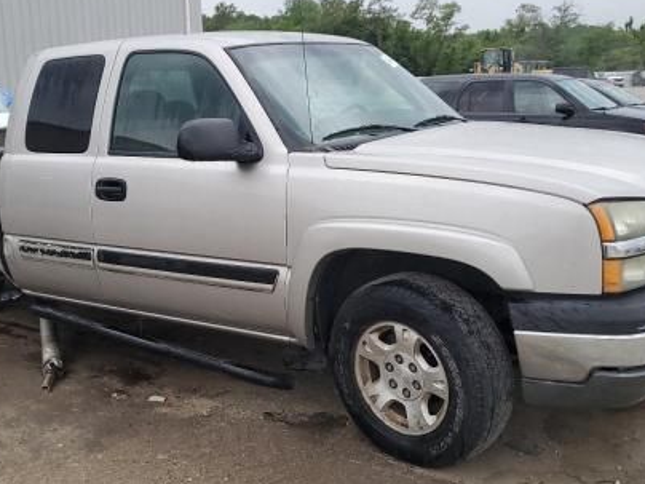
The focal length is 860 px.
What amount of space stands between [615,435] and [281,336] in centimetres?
162

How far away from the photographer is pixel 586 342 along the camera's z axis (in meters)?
3.16

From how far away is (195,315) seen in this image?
426 cm

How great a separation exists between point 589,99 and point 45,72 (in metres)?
8.54

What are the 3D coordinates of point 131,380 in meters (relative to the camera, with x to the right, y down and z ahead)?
(-1.09, 0.79, 4.86)

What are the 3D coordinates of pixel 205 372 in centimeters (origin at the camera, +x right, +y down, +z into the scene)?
(-68, 76, 495)

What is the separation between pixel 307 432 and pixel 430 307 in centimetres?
107

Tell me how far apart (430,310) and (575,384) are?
605 mm

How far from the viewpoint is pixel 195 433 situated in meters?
4.12

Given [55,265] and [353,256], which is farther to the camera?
[55,265]

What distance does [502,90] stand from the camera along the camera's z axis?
11.4 metres

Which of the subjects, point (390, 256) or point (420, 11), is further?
point (420, 11)

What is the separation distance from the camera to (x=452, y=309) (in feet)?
11.2

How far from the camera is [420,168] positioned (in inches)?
137

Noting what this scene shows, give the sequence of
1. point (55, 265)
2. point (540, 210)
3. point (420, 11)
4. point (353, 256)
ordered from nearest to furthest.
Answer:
point (540, 210) → point (353, 256) → point (55, 265) → point (420, 11)

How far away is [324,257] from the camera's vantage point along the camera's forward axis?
3.67 meters

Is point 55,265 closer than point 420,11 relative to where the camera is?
Yes

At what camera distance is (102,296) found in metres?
4.61

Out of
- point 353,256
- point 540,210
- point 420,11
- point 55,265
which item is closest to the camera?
point 540,210

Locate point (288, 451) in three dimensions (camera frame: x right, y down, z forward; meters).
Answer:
(-0.16, 0.96, 3.93)

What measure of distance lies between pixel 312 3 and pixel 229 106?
21.7 ft

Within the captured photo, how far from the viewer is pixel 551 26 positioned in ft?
241

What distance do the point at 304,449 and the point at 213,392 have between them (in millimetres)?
899
